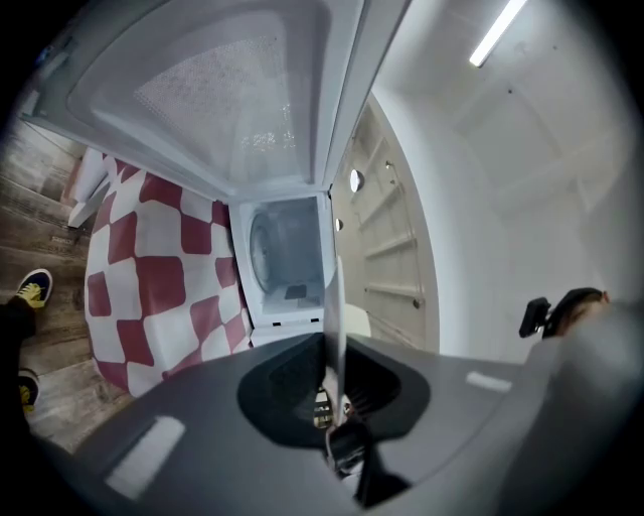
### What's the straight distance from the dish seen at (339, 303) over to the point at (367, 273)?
5.83 metres

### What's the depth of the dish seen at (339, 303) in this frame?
0.09 metres

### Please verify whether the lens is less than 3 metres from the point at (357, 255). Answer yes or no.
no

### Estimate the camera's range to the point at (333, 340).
0.09 metres

